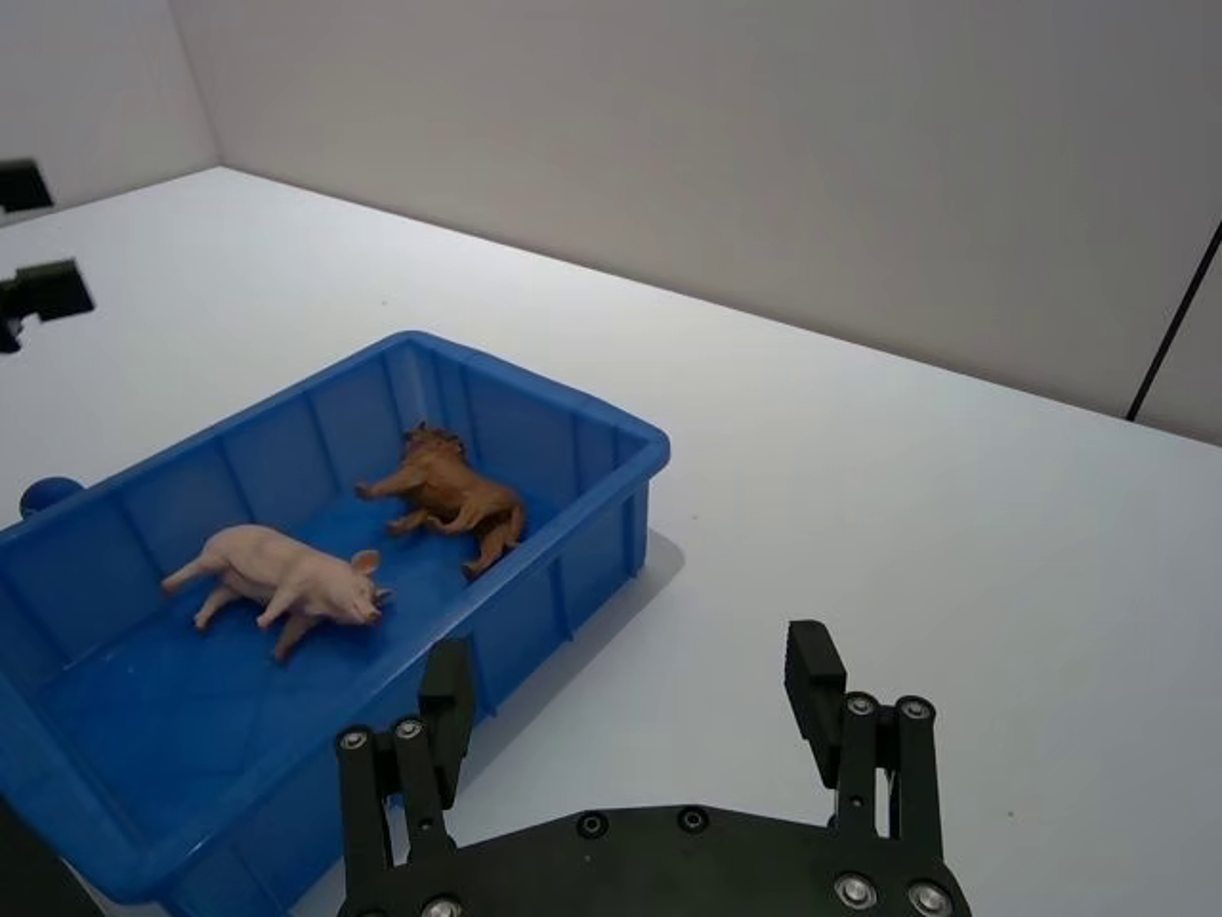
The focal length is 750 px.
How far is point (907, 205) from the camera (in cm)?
47.1
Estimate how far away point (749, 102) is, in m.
0.497
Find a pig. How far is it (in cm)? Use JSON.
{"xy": [302, 583], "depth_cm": 32.4}
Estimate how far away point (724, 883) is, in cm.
10.2
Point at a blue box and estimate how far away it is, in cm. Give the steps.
Location: (167, 759)
Opposite edges: (34, 827), (512, 366)
Apparent size = sqrt((512 - 34)^2 + (827 - 366)^2) = 664 px
Actual size ≈ 25.3 cm
Depth = focal length * actual size / apparent size = 750 * 25.3 / 664 = 28.6 cm
